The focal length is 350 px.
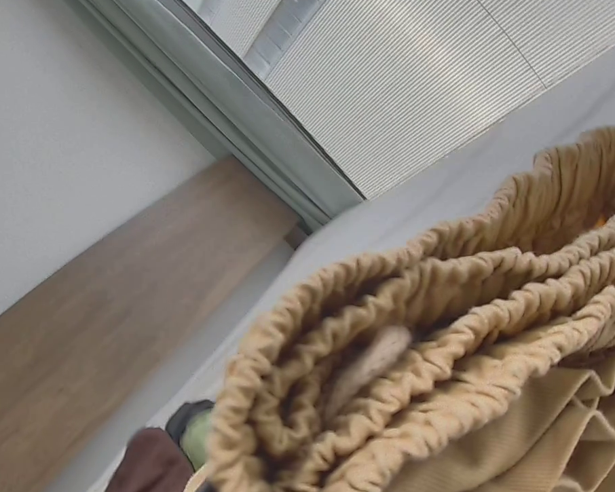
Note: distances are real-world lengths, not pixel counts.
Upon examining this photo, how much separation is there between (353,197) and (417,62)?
50.5 cm

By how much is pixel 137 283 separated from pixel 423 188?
824 millimetres

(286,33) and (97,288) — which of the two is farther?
(286,33)

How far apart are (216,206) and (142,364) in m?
0.594

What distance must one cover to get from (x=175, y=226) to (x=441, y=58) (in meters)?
0.969

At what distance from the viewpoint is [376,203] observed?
3.473ft

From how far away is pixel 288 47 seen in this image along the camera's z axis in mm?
1125

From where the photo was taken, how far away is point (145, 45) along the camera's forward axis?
117.8 centimetres

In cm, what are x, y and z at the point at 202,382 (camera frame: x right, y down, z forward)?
(-24.5, 32.0, 77.4)

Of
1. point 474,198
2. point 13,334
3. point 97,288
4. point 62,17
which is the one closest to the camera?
point 474,198

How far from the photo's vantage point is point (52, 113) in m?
1.051

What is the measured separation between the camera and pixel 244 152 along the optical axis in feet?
4.221

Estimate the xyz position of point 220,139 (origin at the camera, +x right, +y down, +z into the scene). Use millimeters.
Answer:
(-333, -411, 1304)

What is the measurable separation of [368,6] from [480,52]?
357 millimetres

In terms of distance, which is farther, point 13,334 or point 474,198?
point 13,334

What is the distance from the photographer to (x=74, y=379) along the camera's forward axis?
0.759 meters

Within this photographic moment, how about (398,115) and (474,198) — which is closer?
(474,198)

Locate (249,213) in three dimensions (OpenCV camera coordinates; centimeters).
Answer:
(-21.4, -12.0, 128.5)

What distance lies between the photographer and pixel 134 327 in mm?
903

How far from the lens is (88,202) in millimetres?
1020

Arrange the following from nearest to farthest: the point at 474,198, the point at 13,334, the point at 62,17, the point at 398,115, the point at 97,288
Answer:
the point at 474,198, the point at 13,334, the point at 97,288, the point at 398,115, the point at 62,17

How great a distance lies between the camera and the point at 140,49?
1210 mm

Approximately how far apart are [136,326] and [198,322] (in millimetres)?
185
